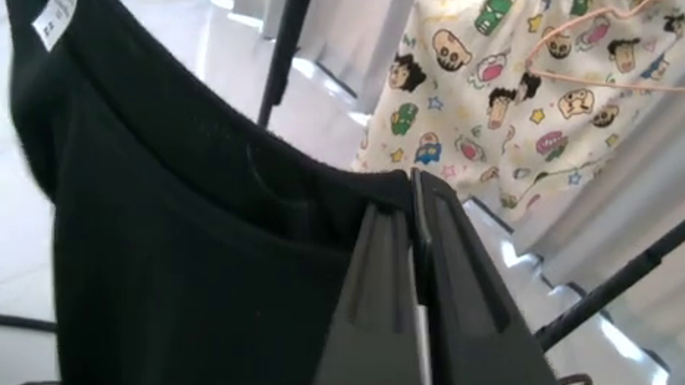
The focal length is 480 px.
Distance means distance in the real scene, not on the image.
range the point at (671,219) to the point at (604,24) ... 84.8 centimetres
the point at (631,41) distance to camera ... 59.0 centimetres
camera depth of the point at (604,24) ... 57.2 centimetres
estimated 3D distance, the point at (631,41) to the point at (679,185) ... 71.6 centimetres
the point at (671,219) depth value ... 117.8 centimetres
